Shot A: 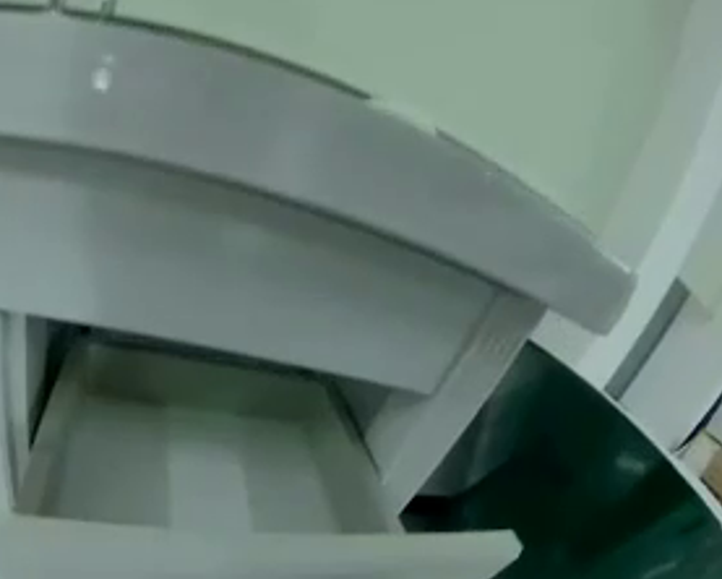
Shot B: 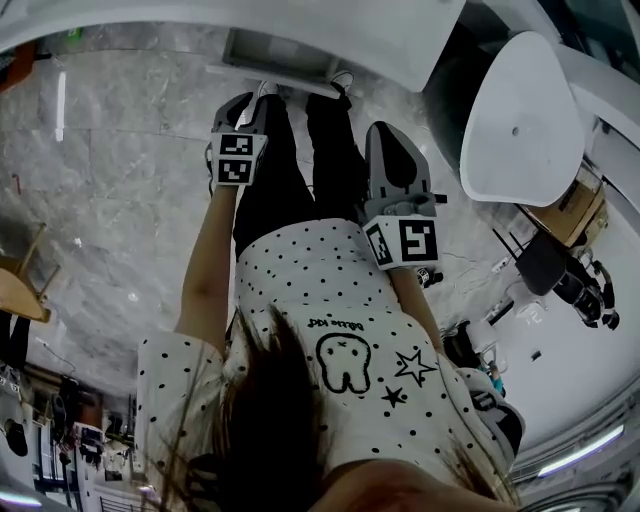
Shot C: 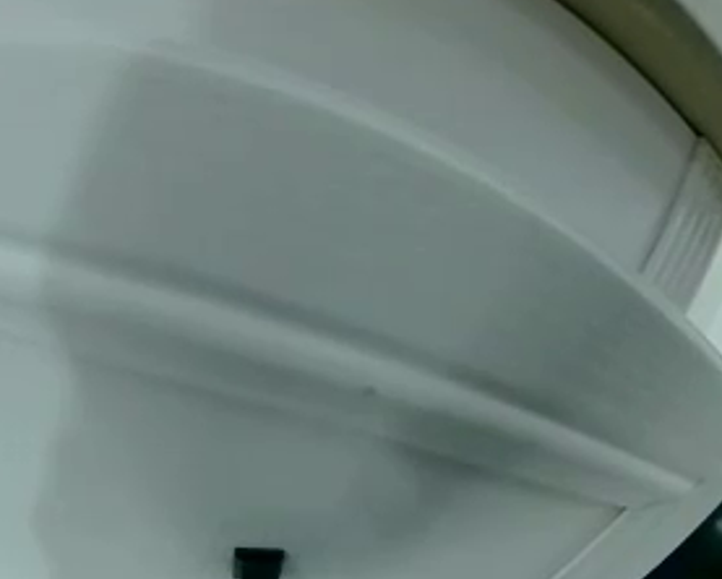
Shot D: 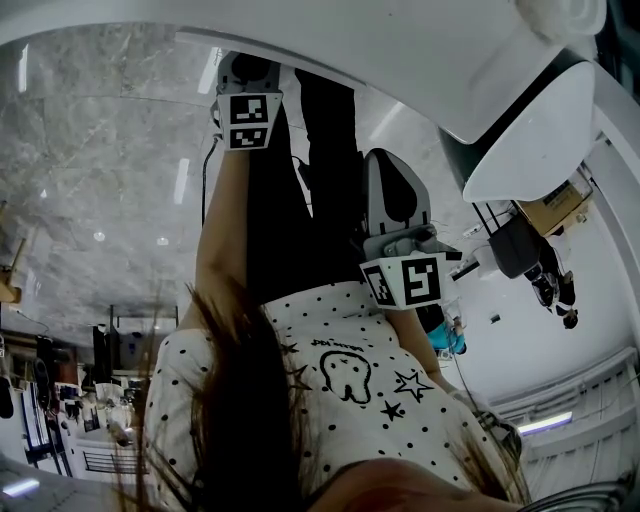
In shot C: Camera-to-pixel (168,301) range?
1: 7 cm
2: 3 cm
1
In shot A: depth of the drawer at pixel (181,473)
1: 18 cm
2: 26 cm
2
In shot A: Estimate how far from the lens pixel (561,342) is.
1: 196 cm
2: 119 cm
2
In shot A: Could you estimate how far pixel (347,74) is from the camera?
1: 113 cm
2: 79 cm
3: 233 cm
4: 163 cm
2
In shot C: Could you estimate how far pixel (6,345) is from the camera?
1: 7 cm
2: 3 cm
1
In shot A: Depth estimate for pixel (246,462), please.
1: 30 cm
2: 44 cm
1
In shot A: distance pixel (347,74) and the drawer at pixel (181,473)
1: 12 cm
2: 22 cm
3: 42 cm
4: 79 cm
4
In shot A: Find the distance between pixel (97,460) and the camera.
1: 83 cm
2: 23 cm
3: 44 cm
2
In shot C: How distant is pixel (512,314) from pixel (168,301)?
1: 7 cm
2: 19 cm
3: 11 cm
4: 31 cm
1
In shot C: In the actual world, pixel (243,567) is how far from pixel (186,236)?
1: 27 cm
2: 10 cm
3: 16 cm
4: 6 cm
2
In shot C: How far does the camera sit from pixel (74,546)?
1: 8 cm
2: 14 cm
1
